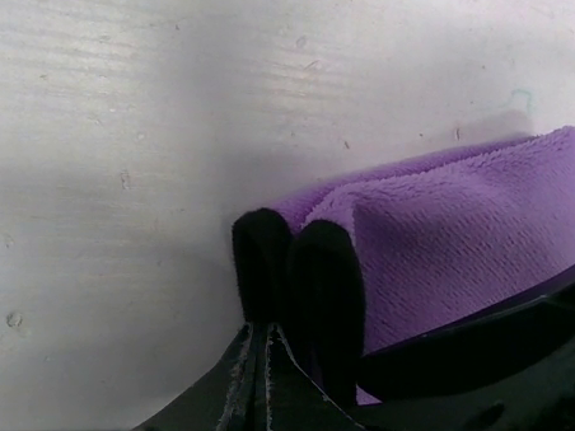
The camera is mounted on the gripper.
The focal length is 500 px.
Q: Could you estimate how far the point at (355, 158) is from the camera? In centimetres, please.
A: 17.1 centimetres from the camera.
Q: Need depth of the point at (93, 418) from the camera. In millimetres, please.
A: Roughly 142 millimetres from the viewpoint.
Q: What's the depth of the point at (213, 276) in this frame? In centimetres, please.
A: 15.3 centimetres from the camera.
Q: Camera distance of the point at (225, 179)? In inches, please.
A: The point at (225, 179) sits about 5.9 inches away.
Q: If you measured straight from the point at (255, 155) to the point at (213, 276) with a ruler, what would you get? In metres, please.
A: Roughly 0.039 metres in a straight line.
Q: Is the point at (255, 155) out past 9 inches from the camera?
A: No.
